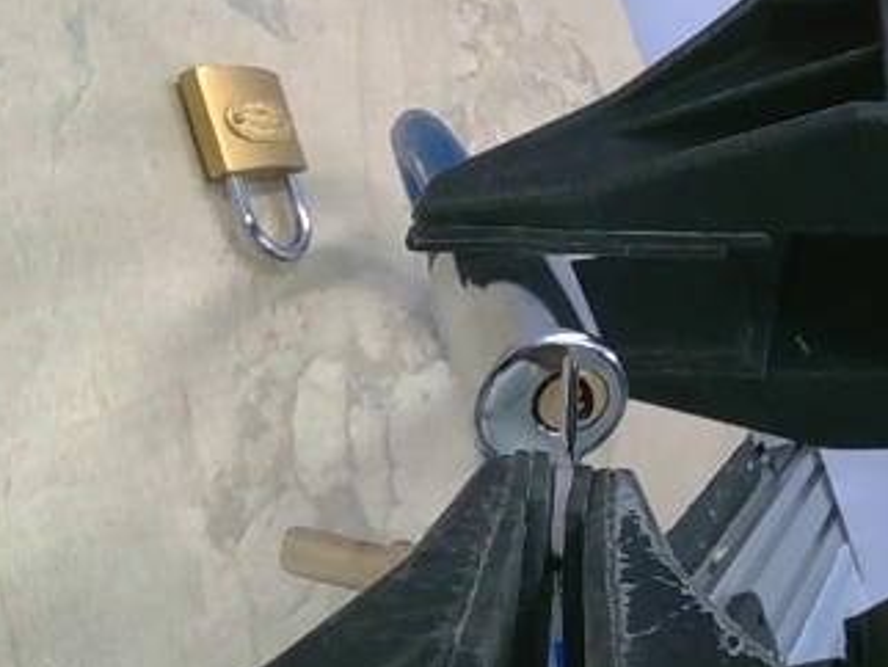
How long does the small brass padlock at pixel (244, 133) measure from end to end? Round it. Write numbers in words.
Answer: Two inches
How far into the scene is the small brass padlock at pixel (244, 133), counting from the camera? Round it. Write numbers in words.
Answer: Thirteen inches
